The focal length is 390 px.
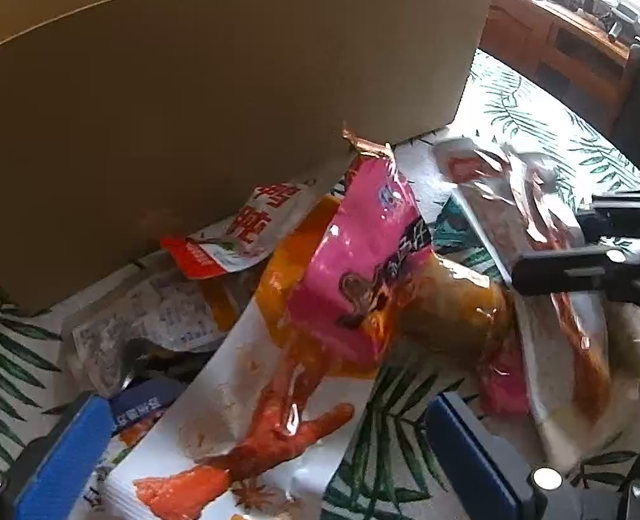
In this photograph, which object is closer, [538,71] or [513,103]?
[513,103]

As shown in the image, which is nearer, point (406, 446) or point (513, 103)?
point (406, 446)

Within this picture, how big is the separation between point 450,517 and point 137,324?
0.519ft

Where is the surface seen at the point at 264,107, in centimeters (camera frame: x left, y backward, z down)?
(2.5, -17.9, -7.4)

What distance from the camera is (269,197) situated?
0.197m

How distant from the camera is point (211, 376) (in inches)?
5.27

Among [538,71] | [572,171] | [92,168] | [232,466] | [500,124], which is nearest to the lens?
[232,466]

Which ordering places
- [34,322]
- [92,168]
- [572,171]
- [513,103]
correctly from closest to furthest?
[92,168] < [34,322] < [572,171] < [513,103]

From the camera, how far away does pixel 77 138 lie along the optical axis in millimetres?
127

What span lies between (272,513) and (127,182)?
149 mm

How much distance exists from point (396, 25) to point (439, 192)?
10.7 centimetres

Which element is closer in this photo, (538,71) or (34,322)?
(34,322)

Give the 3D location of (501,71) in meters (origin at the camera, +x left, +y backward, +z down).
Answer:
(-0.221, -0.394, -0.225)

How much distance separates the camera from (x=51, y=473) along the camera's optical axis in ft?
0.202

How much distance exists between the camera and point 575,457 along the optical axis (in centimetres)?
13.4

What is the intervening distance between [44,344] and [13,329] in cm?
2.5

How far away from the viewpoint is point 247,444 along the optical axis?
0.405 ft

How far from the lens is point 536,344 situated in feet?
0.481

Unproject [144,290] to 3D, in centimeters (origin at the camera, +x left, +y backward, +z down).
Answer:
(8.3, -17.3, 1.4)

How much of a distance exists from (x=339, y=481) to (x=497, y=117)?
12.81 inches

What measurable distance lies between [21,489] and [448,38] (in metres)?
0.293

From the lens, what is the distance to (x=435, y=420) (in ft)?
0.323

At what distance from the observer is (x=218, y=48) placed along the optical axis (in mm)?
139
